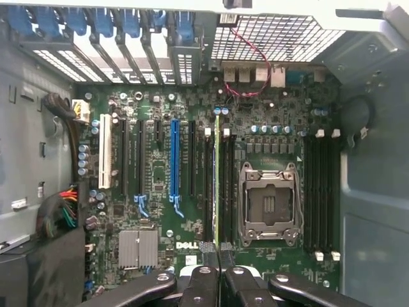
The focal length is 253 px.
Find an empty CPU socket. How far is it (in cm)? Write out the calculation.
Position in the image: (268, 201)
Endpoints: (268, 170), (268, 239)
Apparent size = 239 - 170 = 69 px
Actual size ≈ 8.5 cm
Distance = focal length * actual size / apparent size = 253 * 8.5 / 69 = 31.2 cm
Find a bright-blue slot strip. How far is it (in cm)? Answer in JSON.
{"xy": [174, 160], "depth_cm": 30.2}
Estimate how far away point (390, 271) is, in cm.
23.9
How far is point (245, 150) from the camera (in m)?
0.314
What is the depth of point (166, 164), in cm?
30.9
